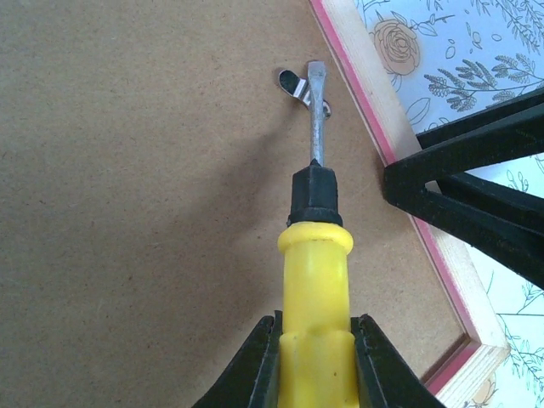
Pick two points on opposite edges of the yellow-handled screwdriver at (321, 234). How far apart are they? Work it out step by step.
True size ≈ 1.7 cm
Endpoints: (280, 234), (350, 234)
Size in the image = 350 - 280 = 70 px
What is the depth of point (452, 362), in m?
0.149
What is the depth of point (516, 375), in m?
0.184
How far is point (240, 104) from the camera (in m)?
0.119
